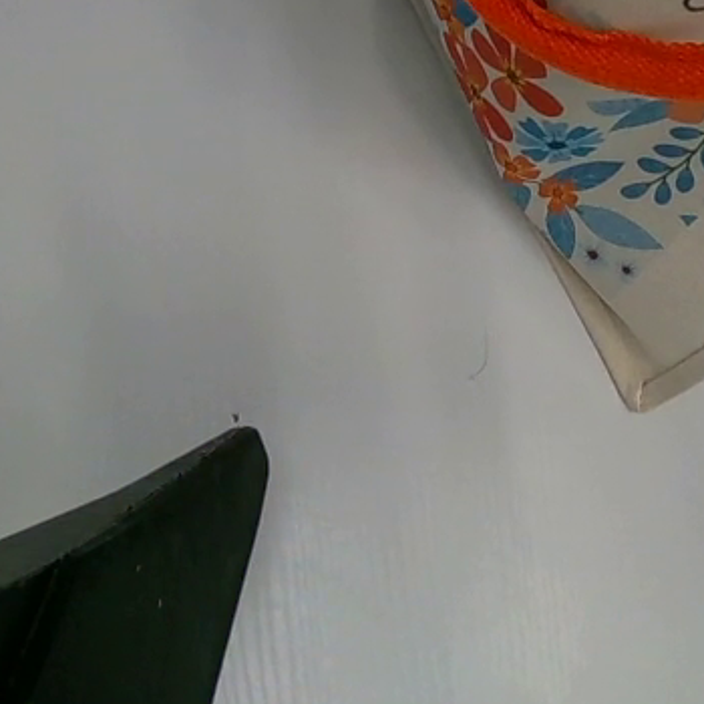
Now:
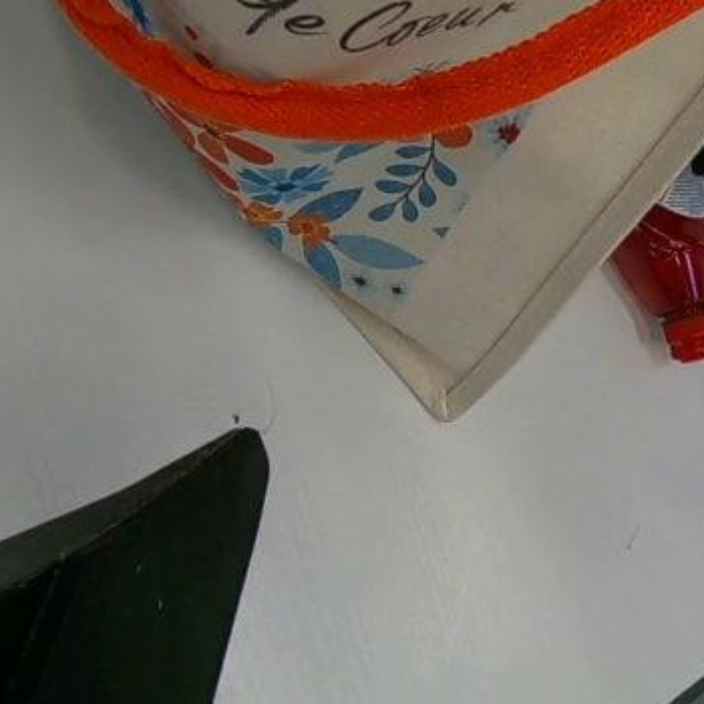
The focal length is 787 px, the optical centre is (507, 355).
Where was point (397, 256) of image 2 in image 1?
[637, 236]
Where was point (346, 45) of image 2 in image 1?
[689, 2]
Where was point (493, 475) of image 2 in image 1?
[668, 477]
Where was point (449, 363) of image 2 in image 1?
[653, 354]
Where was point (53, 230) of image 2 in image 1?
[334, 148]
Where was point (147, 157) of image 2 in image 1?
[423, 102]
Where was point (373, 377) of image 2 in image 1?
[577, 352]
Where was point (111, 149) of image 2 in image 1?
[395, 88]
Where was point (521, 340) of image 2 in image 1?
out of view
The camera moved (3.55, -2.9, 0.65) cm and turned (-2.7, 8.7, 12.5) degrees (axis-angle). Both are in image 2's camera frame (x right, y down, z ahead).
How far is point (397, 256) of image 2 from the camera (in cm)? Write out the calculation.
Same point in image 1: (637, 236)
Lens distortion: small
With the camera's turn undone = (637, 236) rotated by (2.7, -8.7, -12.5) degrees = (485, 187)
Shift in x = 485 - 397 = 88 px
Pixels from centre = 485 - 507 = -22 px
Depth = (focal length * move right - pixels from centre * move ahead) / shift = (787 * 3.55 - (-22) * 0.65) / 88 = (2793.85 - (-14.3)) / 88 = 2808.15 / 88 = 31.9 cm
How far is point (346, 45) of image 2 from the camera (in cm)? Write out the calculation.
Same point in image 1: (689, 2)
Lens distortion: small
With the camera's turn undone = (689, 2) rotated by (2.7, -8.7, -12.5) degrees = (486, -56)
Shift in x = 486 - 346 = 140 px
Pixels from centre = 486 - 507 = -21 px
Depth = (focal length * move right - pixels from centre * move ahead) / shift = (787 * 3.55 - (-21) * 0.65) / 140 = (2793.85 - (-13.65)) / 140 = 2807.5 / 140 = 20.1 cm
